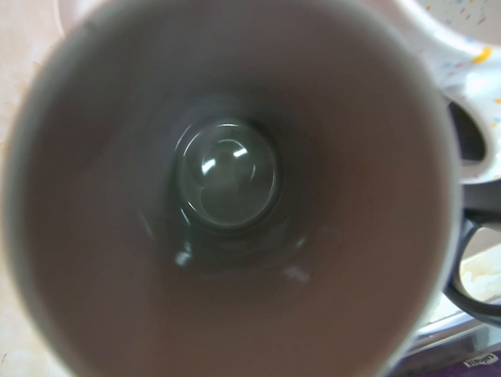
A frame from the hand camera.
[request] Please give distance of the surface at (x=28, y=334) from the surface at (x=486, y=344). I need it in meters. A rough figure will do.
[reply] 0.38 meters
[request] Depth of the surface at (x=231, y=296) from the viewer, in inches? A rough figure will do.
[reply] 4 inches
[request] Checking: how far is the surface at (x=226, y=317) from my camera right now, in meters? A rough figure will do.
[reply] 0.08 meters
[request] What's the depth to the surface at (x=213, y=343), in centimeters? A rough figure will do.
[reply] 7 centimeters
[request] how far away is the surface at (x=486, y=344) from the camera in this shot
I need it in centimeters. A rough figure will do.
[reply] 20 centimeters
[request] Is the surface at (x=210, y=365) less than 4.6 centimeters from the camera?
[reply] No
